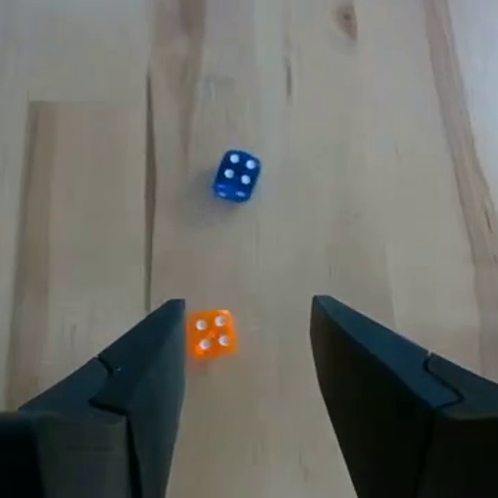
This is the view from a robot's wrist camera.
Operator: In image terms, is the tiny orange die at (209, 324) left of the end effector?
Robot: Yes
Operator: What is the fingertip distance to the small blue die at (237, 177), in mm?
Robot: 61 millimetres in a straight line.
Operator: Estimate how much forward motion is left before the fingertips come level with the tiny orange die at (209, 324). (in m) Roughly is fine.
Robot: The tiny orange die at (209, 324) is 0.03 metres ahead.
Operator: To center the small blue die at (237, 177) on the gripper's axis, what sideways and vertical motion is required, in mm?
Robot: The sideways and vertical offset from the gripper's axis to the small blue die at (237, 177) is 3 millimetres left and 24 millimetres up.
